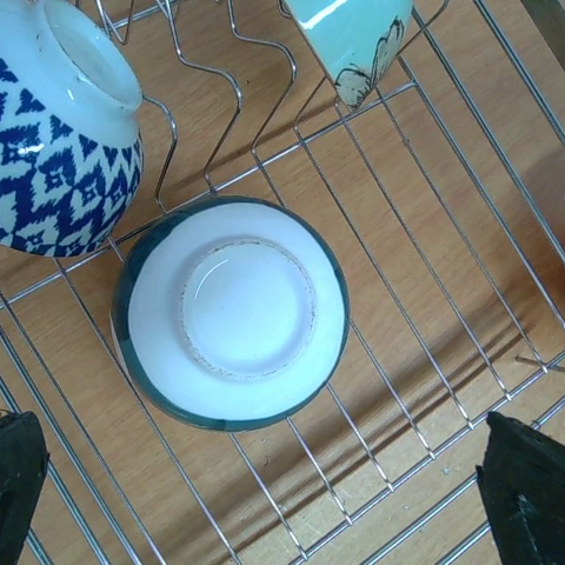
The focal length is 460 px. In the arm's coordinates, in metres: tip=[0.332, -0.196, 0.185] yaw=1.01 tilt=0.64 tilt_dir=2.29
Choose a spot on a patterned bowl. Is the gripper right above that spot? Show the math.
Patterned bowl: pixel (13, 99)
Going straight down, the gripper lands at: (214, 398)
Error right in the image ≈ -0.072 m
Error up in the image ≈ 0.100 m
Image right, in the arm's axes = (cos(yaw), sin(yaw)) = (cos(1.01), sin(1.01)) = (0.532, 0.847)
Image up, in the arm's axes = (-sin(yaw), cos(yaw)) = (-0.847, 0.532)
Move = error right · image right + error up · image up = -0.072 · (0.532, 0.847) + 0.100 · (-0.847, 0.532) = (-0.123, -0.008) m
New position = tip + move = (0.332, -0.196) + (-0.123, -0.008) = (0.209, -0.204) m
Distance to move = √((-0.123)² + (-0.008)²) = 0.123 m
Lined up (within 0.02 m)? 0.123 ≥ 0.02, so no
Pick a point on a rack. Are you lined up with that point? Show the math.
Rack: pixel (465, 328)
Going straight down, the gripper lands at: (214, 398)
Error right in the image ≈ 0.170 m
Error up in the image ≈ 0.034 m
Image right, in the arm's axes = (cos(yaw), sin(yaw)) = (cos(1.01), sin(1.01)) = (0.532, 0.847)
Image up, in the arm's axes = (-sin(yaw), cos(yaw)) = (-0.847, 0.532)
Move = error right · image right + error up · image up = 0.170 · (0.532, 0.847) + 0.034 · (-0.847, 0.532) = (0.062, 0.162) m
New position = tip + move = (0.332, -0.196) + (0.062, 0.162) = (0.394, -0.034) m
Distance to move = √(0.062² + 0.162²) = 0.173 m
Lined up (within 0.02 m)? 0.173 ≥ 0.02, so no
